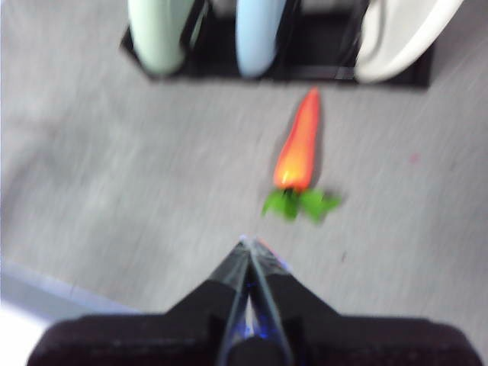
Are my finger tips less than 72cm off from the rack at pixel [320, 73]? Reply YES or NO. YES
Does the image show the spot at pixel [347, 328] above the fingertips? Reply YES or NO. NO
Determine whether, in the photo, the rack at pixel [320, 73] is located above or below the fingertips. above
